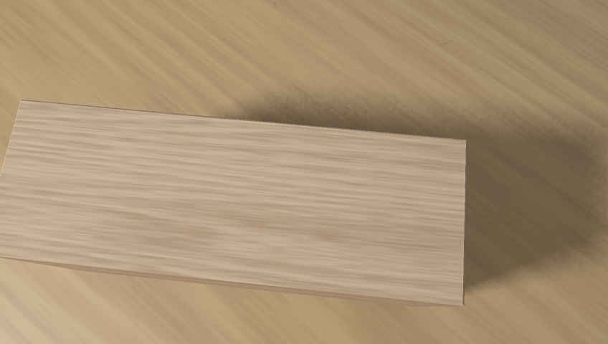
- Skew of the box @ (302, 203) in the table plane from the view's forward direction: 79 degrees
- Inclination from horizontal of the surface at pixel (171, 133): 0 degrees
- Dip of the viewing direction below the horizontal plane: 75 degrees
